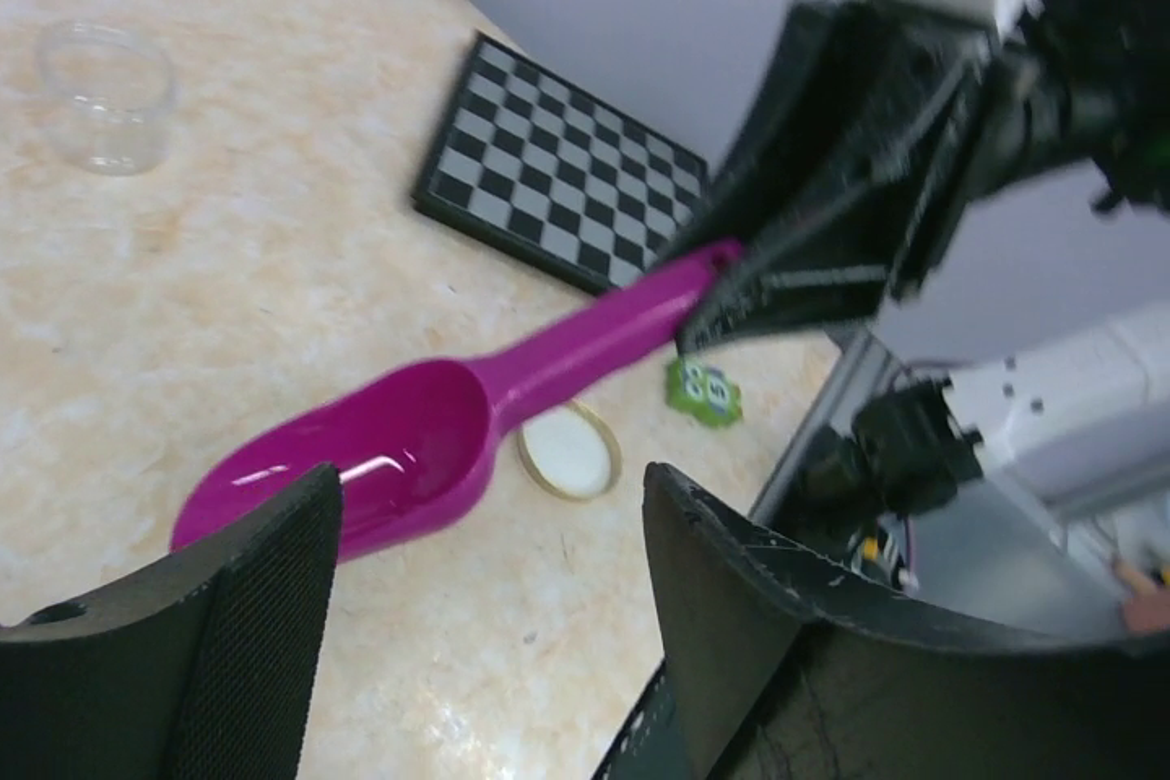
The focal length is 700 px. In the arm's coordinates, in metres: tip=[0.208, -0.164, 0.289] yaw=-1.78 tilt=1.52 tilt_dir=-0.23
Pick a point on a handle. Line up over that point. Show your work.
Handle: pixel (535, 374)
Going straight down, the gripper lands at: (280, 733)
Gap right in the image ≈ 0.034 m
Gap up in the image ≈ 0.074 m
Image right, in the arm's axes = (cos(yaw), sin(yaw)) = (cos(-1.78), sin(-1.78)) = (-0.208, -0.978)
Image up, in the arm's axes = (-sin(yaw), cos(yaw)) = (0.978, -0.208)
Move = gap right · image right + gap up · image up = 0.034 · (-0.208, -0.978) + 0.074 · (0.978, -0.208) = (0.065, -0.049) m
New position = tip + move = (0.208, -0.164) + (0.065, -0.049) = (0.273, -0.213) m
Length of the move = √(0.065² + (-0.049)²) = 0.081 m
Lined up before moving (within 0.02 m)? 0.081 ≥ 0.02, so no
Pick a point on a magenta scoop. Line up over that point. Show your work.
Magenta scoop: pixel (407, 434)
Going straight down, the gripper lands at: (280, 733)
Gap right in the image ≈ 0.001 m
Gap up in the image ≈ 0.062 m
Image right, in the arm's axes = (cos(yaw), sin(yaw)) = (cos(-1.78), sin(-1.78)) = (-0.208, -0.978)
Image up, in the arm's axes = (-sin(yaw), cos(yaw)) = (0.978, -0.208)
Move = gap right · image right + gap up · image up = 0.001 · (-0.208, -0.978) + 0.062 · (0.978, -0.208) = (0.060, -0.014) m
New position = tip + move = (0.208, -0.164) + (0.060, -0.014) = (0.268, -0.178) m
Length of the move = √(0.060² + (-0.014)²) = 0.062 m
Lined up before moving (within 0.02 m)? 0.062 ≥ 0.02, so no
